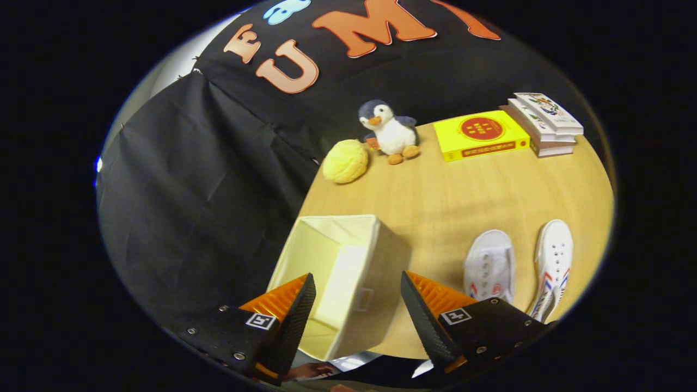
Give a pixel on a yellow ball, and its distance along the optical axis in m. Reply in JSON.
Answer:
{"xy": [346, 161], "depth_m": 0.538}

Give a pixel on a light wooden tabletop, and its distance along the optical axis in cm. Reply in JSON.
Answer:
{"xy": [462, 190], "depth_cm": 35.9}

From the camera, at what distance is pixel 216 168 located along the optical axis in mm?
725

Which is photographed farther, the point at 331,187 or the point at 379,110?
the point at 331,187

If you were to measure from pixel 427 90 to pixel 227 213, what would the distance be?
1.107m

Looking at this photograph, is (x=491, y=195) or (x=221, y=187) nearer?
(x=491, y=195)

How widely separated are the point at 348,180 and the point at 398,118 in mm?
277

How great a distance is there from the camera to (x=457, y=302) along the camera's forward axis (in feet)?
0.254

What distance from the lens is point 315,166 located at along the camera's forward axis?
1.100 metres

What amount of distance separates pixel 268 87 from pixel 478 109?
0.972 meters

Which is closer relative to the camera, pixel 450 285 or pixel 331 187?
pixel 450 285

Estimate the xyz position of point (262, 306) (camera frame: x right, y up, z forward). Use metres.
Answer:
(-0.055, -0.070, 0.079)

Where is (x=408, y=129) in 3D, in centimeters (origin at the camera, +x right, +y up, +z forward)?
(15.6, 24.6, 46.4)

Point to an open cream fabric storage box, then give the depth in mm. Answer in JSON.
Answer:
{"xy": [331, 272], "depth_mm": 413}

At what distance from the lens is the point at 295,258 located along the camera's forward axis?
333mm

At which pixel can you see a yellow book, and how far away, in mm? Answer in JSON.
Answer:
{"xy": [480, 135], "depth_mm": 360}

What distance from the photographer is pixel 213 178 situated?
711mm

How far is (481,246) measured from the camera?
0.251 metres

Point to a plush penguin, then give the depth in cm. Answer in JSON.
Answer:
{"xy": [391, 132], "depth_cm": 47.1}

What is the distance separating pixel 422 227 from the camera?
14.57 inches

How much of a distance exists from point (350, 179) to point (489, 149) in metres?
0.439

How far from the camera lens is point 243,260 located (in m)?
0.775
